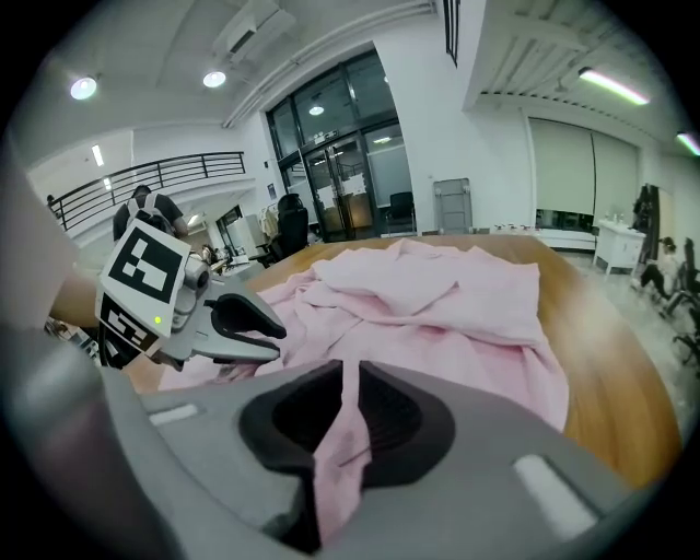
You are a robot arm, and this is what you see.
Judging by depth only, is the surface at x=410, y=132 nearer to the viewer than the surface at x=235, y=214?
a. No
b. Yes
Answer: b. Yes
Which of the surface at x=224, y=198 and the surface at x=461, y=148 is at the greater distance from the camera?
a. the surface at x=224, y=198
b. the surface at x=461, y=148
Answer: a. the surface at x=224, y=198
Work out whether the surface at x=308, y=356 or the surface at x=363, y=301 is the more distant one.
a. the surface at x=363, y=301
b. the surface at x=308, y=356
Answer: a. the surface at x=363, y=301
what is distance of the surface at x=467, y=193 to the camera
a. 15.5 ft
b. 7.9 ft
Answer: b. 7.9 ft
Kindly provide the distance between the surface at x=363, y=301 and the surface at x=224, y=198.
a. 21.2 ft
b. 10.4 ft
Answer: a. 21.2 ft
